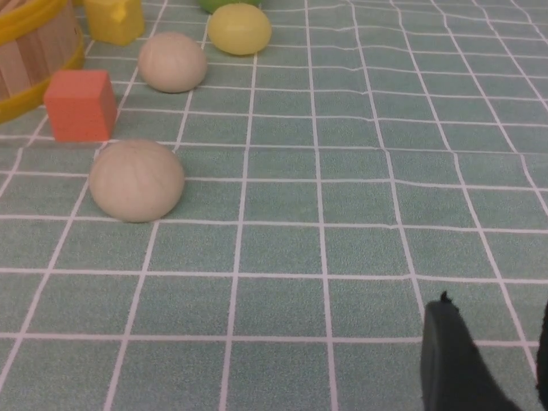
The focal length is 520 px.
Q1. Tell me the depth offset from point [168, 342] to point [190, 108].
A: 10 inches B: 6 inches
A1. B

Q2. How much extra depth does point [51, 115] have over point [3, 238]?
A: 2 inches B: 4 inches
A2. A

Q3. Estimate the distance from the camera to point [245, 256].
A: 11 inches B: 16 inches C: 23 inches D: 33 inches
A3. A

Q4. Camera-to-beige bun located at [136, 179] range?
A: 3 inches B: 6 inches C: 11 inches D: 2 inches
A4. C

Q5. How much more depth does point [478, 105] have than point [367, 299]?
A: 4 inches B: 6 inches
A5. B

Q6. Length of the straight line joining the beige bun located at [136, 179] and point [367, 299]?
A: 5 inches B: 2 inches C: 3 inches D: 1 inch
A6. A

